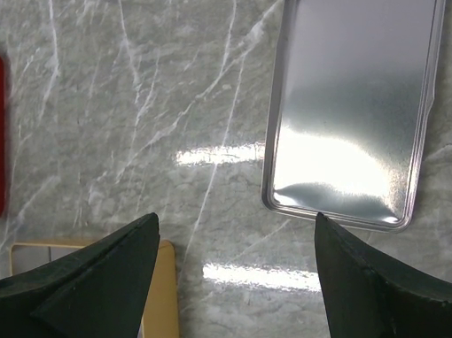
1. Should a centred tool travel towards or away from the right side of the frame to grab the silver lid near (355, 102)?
Towards
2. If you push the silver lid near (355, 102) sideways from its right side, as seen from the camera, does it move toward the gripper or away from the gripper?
Toward the gripper
